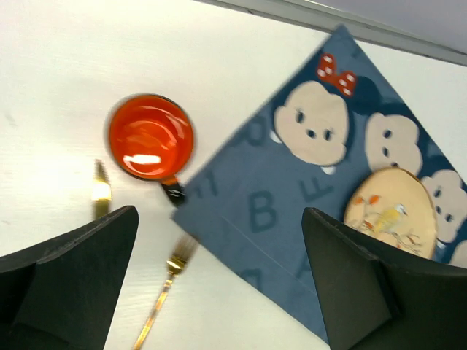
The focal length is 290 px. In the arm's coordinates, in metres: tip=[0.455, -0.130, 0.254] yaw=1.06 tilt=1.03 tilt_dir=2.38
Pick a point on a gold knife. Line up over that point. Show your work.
Gold knife: pixel (101, 197)
Going straight down, the gripper lands at: (157, 209)
Error right in the image ≈ -0.068 m
Error up in the image ≈ 0.015 m
Image right, in the arm's axes = (cos(yaw), sin(yaw)) = (cos(1.06), sin(1.06)) = (0.489, 0.872)
Image up, in the arm's axes = (-sin(yaw), cos(yaw)) = (-0.872, 0.489)
Move = error right · image right + error up · image up = -0.068 · (0.489, 0.872) + 0.015 · (-0.872, 0.489) = (-0.046, -0.052) m
Goal = tip + move = (0.455, -0.130) + (-0.046, -0.052) = (0.409, -0.182) m
Length of the move = √((-0.046)² + (-0.052)²) = 0.069 m
Lined up before moving (within 0.02 m)? 0.069 ≥ 0.02, so no
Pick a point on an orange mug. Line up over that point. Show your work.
Orange mug: pixel (151, 138)
Going straight down, the gripper lands at: (157, 209)
Error right in the image ≈ -0.018 m
Error up in the image ≈ 0.075 m
Image right, in the arm's axes = (cos(yaw), sin(yaw)) = (cos(1.06), sin(1.06)) = (0.489, 0.872)
Image up, in the arm's axes = (-sin(yaw), cos(yaw)) = (-0.872, 0.489)
Move = error right · image right + error up · image up = -0.018 · (0.489, 0.872) + 0.075 · (-0.872, 0.489) = (-0.074, 0.021) m
Goal = tip + move = (0.455, -0.130) + (-0.074, 0.021) = (0.381, -0.109) m
Length of the move = √((-0.074)² + 0.021²) = 0.077 m
Lined up before moving (within 0.02 m)? 0.077 ≥ 0.02, so no
